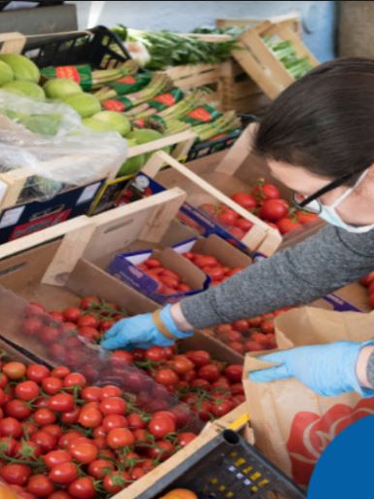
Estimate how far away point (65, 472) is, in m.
2.02
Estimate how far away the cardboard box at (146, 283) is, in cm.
293.8
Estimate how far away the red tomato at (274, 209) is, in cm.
374.0
